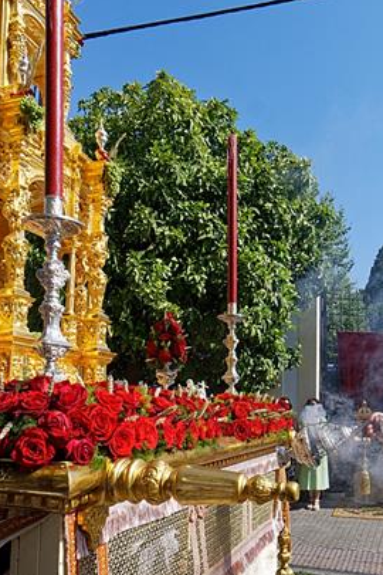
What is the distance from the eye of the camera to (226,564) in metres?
2.36

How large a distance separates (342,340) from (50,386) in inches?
612

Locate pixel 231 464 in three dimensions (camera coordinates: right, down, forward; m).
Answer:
(0.18, 0.79, 2.43)

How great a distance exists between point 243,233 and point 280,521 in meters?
9.39

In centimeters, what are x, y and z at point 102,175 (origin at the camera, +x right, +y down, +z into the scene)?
(-110, -136, 752)

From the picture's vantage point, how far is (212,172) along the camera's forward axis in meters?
12.5

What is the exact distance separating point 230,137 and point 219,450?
8.79ft

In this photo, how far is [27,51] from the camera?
7074 millimetres

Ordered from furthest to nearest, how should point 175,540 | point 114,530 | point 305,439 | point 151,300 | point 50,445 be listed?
point 151,300, point 305,439, point 175,540, point 114,530, point 50,445

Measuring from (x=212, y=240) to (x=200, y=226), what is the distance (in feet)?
1.27

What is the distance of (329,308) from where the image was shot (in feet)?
67.5

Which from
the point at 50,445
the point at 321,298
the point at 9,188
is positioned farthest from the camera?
the point at 321,298

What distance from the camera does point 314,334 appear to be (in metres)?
16.0

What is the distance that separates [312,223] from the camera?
1548cm

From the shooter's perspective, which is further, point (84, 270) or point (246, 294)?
point (246, 294)

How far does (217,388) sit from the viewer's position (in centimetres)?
1352

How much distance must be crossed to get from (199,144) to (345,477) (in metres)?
8.74

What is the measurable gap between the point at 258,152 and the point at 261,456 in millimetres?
11367

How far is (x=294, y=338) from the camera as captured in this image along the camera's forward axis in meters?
16.2

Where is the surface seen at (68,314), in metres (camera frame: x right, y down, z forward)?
(-1.43, 0.35, 6.76)

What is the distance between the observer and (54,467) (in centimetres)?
129

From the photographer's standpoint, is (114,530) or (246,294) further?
(246,294)

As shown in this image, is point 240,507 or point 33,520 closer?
point 33,520
